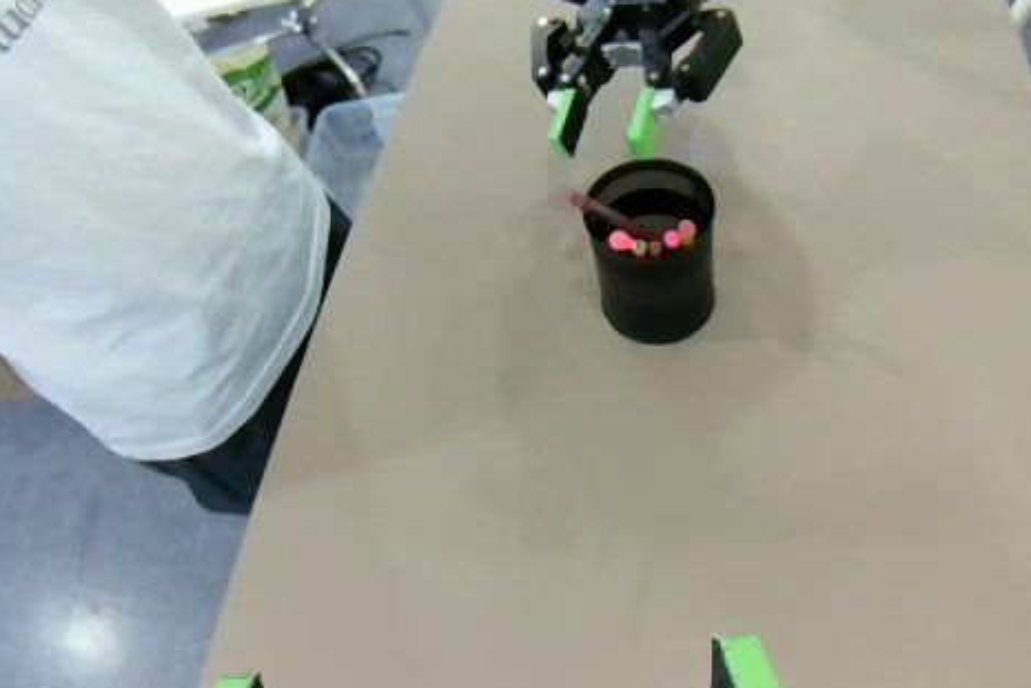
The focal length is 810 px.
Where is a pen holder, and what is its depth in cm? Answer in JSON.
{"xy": [657, 298], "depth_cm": 49.8}
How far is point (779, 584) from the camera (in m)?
0.465
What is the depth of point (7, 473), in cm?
193.3
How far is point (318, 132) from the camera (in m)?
1.880
